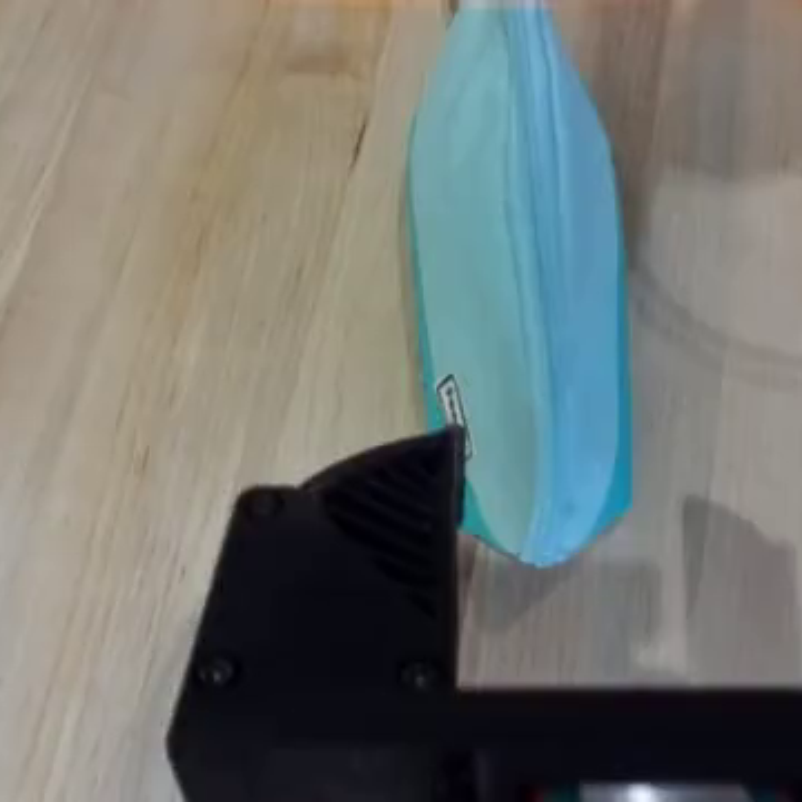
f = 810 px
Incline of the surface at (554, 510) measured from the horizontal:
66 degrees
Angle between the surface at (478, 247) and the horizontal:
56 degrees
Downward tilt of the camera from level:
69 degrees
